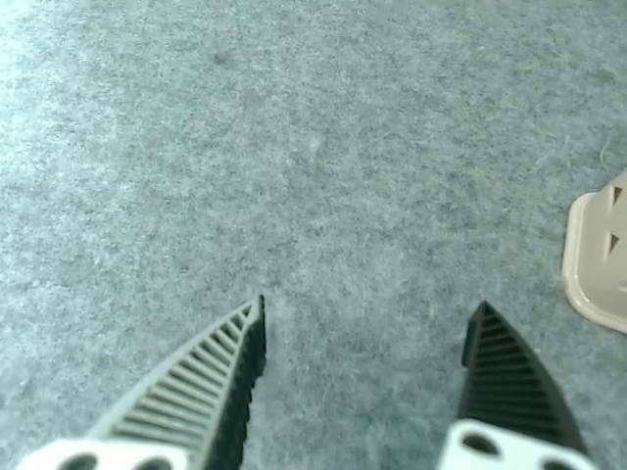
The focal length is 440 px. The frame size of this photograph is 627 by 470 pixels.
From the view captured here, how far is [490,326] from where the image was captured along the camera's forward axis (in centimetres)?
11.6

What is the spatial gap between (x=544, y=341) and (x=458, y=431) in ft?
0.404

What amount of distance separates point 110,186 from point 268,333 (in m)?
0.089

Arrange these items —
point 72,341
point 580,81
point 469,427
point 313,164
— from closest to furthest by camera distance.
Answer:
point 469,427 < point 72,341 < point 313,164 < point 580,81

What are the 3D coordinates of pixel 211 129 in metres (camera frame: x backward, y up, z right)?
(-0.200, 0.045, -0.042)

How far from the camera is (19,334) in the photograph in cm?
15.8

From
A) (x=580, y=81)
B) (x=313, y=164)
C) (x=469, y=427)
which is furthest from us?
(x=580, y=81)

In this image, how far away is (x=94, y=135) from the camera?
0.192 meters

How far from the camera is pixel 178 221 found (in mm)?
180

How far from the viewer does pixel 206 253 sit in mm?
176

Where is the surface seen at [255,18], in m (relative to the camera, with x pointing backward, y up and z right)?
(-0.229, 0.109, -0.025)

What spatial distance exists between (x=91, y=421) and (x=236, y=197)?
0.096 metres

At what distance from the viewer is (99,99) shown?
0.656 ft

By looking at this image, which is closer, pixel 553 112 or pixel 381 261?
pixel 381 261

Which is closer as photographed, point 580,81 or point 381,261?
point 381,261

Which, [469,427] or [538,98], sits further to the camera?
[538,98]

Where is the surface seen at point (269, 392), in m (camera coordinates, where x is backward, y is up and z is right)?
(-0.159, -0.058, -0.012)

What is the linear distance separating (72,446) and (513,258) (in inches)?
6.84

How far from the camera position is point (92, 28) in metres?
0.216

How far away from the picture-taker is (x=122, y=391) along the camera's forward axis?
0.154 m

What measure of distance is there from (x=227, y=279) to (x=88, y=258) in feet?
0.175

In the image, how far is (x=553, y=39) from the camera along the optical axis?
24.8cm

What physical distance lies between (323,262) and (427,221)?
5.0 centimetres
